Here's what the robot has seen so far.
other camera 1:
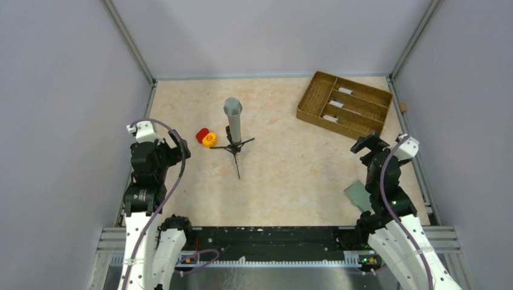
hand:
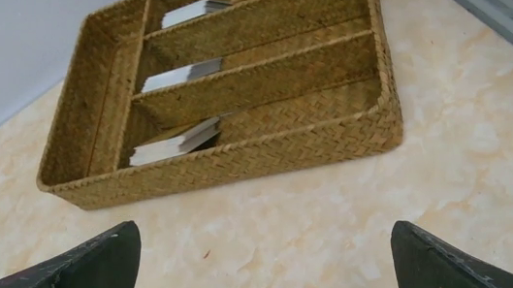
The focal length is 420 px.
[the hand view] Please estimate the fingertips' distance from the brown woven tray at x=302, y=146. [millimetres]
200 millimetres

